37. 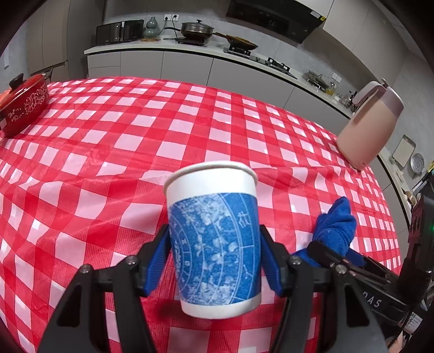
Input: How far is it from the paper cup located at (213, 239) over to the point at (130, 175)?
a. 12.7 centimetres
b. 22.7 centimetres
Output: a
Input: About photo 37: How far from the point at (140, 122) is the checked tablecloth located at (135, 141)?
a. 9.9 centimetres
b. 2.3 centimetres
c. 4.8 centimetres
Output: c
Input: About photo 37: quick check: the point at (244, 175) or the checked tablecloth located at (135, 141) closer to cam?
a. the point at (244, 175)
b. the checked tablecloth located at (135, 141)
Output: a
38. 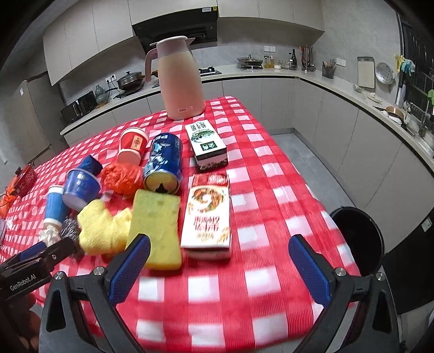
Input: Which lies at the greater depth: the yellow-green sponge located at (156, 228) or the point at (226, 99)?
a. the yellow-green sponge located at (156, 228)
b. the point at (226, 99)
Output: b
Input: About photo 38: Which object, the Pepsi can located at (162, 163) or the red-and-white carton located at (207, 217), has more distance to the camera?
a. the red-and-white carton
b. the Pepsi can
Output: b
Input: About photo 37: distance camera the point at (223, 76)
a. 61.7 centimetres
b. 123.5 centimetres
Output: b
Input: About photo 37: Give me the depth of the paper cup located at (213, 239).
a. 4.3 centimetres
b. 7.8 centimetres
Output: b
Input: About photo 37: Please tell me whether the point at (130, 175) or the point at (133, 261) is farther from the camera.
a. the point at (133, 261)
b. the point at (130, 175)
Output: b
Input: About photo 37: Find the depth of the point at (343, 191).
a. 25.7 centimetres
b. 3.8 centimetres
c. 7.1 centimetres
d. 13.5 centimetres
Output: a
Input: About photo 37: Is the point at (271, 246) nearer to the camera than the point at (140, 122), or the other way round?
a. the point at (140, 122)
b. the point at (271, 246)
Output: b
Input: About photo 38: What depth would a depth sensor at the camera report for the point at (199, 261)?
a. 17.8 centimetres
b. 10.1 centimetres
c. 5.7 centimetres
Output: a
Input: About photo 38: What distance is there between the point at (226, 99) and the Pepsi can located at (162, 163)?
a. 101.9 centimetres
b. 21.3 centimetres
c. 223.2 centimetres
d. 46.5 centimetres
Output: d
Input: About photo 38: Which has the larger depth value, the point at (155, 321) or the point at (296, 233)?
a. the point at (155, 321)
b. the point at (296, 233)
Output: b
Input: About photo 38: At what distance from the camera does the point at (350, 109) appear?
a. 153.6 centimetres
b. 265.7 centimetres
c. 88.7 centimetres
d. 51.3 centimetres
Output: c
